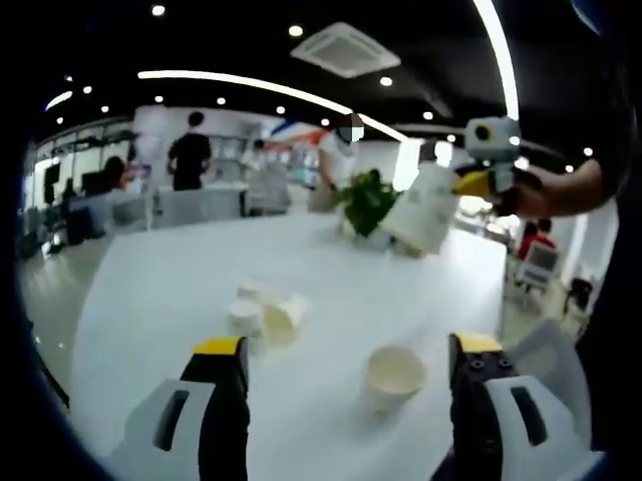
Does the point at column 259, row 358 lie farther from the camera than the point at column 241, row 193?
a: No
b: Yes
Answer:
a
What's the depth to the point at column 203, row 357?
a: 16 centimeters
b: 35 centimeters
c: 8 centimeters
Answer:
c
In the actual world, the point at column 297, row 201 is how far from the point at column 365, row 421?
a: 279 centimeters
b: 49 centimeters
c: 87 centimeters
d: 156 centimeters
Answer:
a
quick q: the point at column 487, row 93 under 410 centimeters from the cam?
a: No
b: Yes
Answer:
b
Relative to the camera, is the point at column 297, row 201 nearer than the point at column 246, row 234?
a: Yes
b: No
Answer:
b
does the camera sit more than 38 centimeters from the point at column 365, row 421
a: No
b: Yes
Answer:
a
